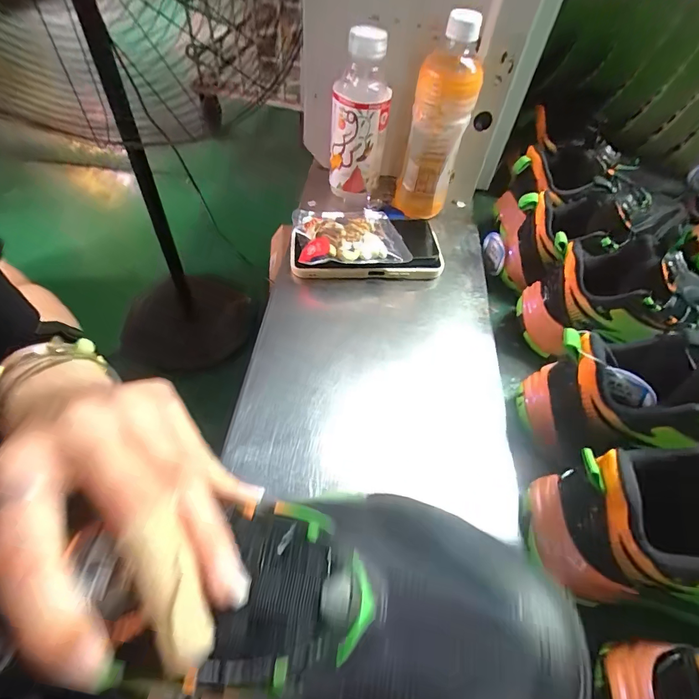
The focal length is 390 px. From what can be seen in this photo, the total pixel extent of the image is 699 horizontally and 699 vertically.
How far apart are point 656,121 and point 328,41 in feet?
1.429

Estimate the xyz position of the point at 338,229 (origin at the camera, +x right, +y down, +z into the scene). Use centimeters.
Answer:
(-1.2, -12.9, 41.9)

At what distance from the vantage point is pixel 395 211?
509mm

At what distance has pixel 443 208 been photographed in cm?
52.1

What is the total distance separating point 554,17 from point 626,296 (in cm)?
32.3

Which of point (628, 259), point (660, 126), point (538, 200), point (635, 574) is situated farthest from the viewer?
point (660, 126)

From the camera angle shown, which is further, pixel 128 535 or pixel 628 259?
pixel 628 259

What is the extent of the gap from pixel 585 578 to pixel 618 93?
570 millimetres

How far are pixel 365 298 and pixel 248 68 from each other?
61.10 inches

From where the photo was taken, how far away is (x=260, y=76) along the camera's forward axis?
1.586 meters

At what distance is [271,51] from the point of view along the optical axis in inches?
59.59

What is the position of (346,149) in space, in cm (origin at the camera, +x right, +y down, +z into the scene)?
(-0.4, -23.5, 46.1)

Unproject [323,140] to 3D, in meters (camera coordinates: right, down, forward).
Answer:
(-0.034, -0.275, 0.515)

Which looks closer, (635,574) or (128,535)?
(128,535)

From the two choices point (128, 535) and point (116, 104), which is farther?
point (116, 104)

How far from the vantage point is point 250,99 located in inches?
67.82

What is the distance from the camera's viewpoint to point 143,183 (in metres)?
0.901

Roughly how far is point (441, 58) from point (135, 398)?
40.7 cm

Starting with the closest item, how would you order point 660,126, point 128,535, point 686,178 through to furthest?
point 128,535, point 660,126, point 686,178

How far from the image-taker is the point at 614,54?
0.471 m

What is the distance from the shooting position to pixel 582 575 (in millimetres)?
285

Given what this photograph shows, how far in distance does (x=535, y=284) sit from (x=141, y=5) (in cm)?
64.2

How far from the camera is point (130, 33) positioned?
0.636 meters
